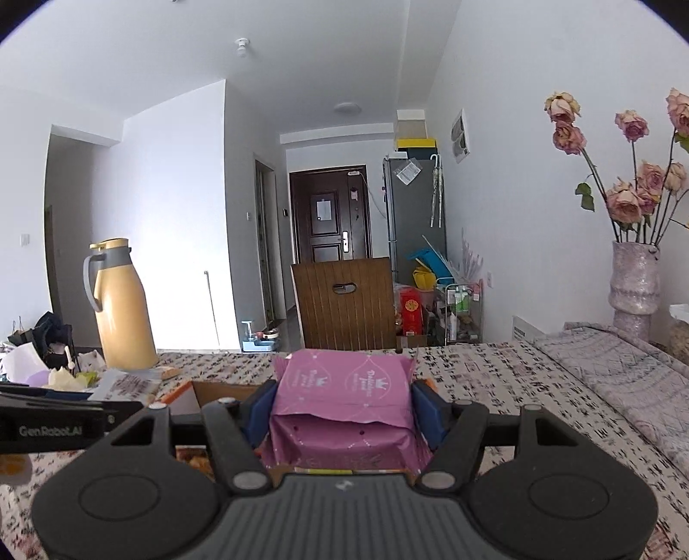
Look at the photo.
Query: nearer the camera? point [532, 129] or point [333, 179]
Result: point [532, 129]
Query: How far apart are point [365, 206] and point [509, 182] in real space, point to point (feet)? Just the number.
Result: 11.3
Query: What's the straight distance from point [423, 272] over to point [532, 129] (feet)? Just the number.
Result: 5.6
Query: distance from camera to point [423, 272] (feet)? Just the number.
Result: 8.7
